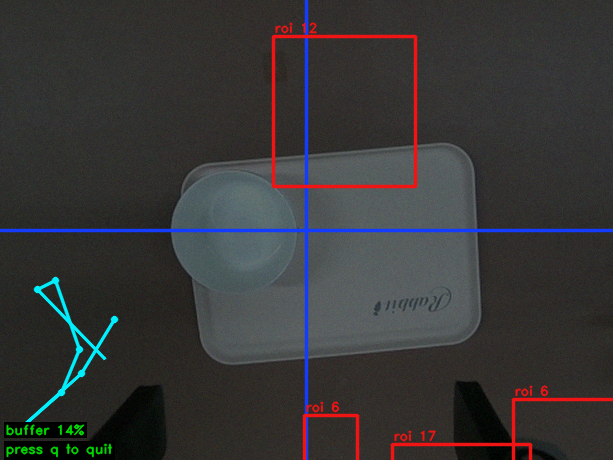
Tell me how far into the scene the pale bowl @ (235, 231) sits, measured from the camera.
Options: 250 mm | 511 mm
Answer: 511 mm
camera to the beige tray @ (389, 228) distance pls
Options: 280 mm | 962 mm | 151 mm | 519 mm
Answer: 519 mm
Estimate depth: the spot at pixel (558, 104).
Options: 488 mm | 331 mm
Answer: 488 mm
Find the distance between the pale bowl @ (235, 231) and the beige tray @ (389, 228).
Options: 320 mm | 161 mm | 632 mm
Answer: 161 mm
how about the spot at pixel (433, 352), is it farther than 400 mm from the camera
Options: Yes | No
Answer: Yes
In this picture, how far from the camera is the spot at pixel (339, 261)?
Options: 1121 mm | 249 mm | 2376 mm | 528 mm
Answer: 528 mm
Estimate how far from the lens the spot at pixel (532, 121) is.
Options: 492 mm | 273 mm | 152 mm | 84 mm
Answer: 492 mm
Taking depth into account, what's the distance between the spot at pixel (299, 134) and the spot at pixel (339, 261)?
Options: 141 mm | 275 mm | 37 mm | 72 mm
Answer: 141 mm
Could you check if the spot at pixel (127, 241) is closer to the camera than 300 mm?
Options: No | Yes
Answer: No
